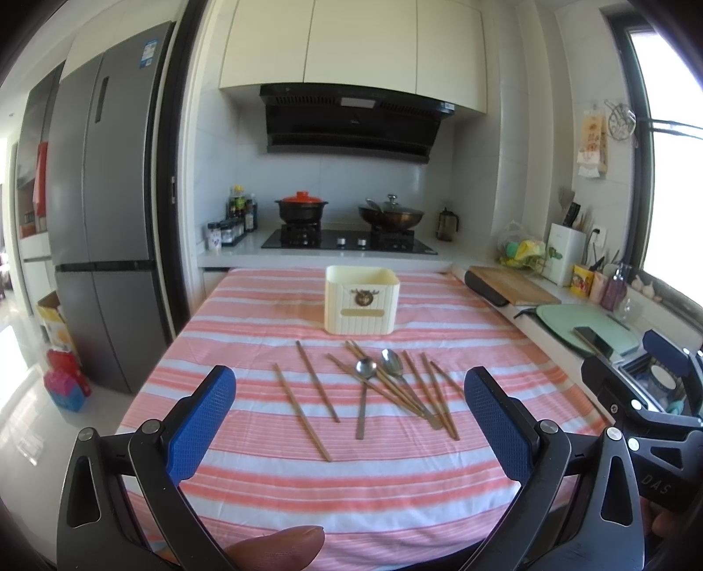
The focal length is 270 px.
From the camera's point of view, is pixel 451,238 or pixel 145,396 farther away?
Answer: pixel 451,238
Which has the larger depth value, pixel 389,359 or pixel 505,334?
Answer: pixel 505,334
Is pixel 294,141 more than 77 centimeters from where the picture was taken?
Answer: yes
